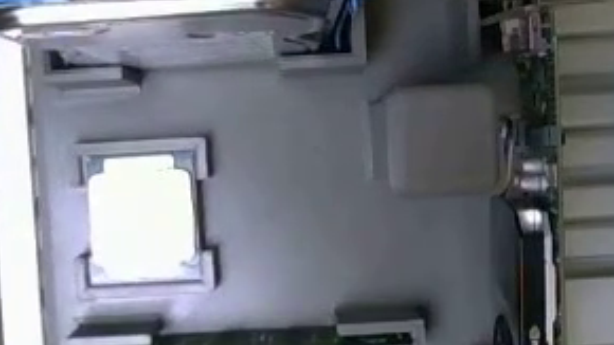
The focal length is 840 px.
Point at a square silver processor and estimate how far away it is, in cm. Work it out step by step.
Location: (149, 252)
Edges: (139, 140), (147, 297)
Size in pixels = √((147 − 139)² + (297 − 140)²) = 157 px
Actual size ≈ 6.5 cm
Depth = focal length × actual size ÷ size in pixels = 840 × 6.5 ÷ 157 = 34.8 cm
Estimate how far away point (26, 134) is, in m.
0.36
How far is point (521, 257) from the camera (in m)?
0.28
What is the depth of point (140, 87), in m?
0.35
